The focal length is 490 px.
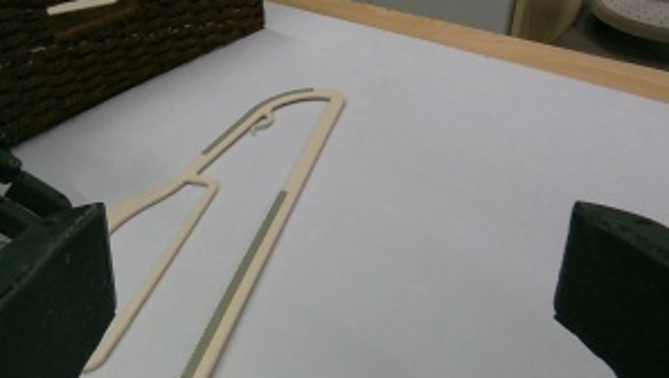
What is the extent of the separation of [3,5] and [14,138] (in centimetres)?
10.4

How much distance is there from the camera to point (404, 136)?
37.2 centimetres

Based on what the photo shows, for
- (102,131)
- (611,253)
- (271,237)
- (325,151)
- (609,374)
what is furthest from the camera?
(102,131)

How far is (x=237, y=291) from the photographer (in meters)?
0.264

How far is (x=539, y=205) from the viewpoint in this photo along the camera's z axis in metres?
0.311

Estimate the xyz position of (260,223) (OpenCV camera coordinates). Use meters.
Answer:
(-0.048, 0.022, 0.307)

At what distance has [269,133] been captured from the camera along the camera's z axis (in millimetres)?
384

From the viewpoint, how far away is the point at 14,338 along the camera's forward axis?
0.059 m

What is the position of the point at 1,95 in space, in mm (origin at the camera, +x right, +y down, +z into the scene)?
(-260, -73, 358)

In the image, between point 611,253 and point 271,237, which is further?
point 271,237

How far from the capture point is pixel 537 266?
0.275 metres

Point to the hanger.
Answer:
[248, 259]

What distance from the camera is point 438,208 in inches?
12.29

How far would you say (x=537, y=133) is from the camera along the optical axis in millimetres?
368

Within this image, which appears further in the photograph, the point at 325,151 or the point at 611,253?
the point at 325,151

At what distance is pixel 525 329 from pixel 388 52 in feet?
1.018

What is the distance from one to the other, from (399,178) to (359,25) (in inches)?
10.29

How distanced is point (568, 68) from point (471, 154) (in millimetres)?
194
